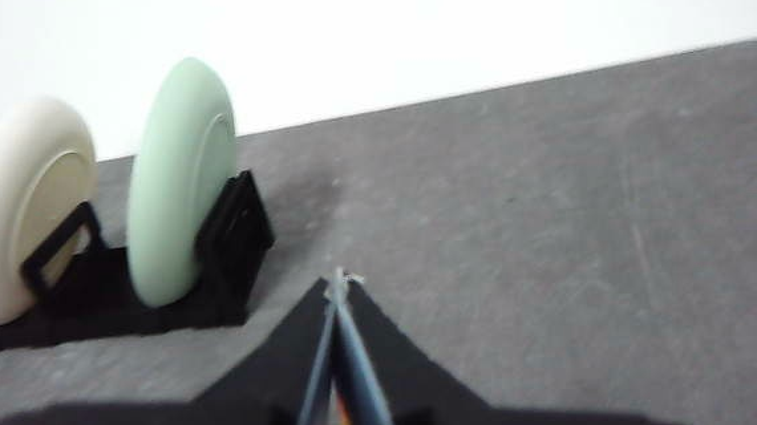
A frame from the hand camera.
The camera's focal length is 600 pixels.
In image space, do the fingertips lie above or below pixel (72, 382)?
above
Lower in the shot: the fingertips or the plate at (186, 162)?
the fingertips
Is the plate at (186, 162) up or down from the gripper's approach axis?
down
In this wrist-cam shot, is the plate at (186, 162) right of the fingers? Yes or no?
no
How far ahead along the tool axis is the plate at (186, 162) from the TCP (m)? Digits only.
0.268
